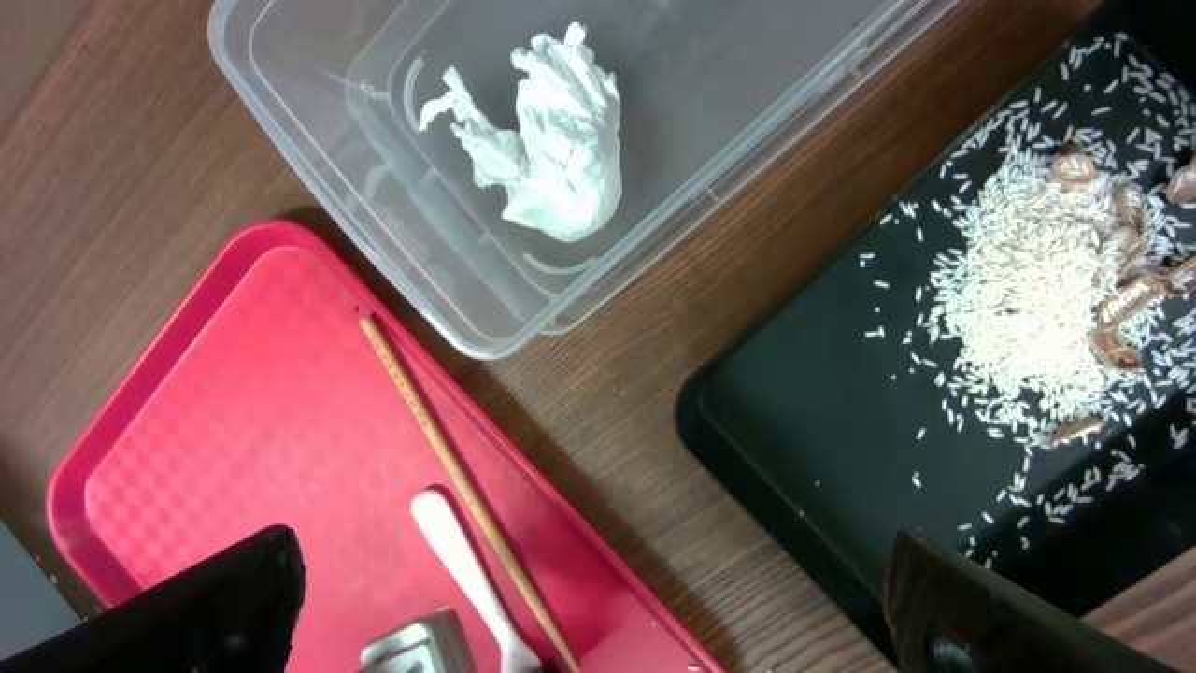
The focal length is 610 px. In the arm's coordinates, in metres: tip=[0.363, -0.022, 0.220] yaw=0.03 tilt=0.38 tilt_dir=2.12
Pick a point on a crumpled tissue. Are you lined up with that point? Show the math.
Crumpled tissue: pixel (544, 131)
Where the gripper would land: (681, 359)
Error right in the image: about -0.063 m
Error up in the image: about 0.111 m
Image right, in the arm's axes = (cos(yaw), sin(yaw)) = (cos(0.03), sin(0.03)) = (1.000, 0.030)
Image up, in the arm's axes = (-sin(yaw), cos(yaw)) = (-0.030, 1.000)
Move = error right * image right + error up * image up = -0.063 * (1.000, 0.030) + 0.111 * (-0.030, 1.000) = (-0.066, 0.109) m
New position = tip + move = (0.363, -0.022) + (-0.066, 0.109) = (0.297, 0.087) m
Length of the move = sqrt((-0.066)^2 + 0.109^2) = 0.127 m
Lined up (within 0.02 m)? 0.127 >= 0.02, so no
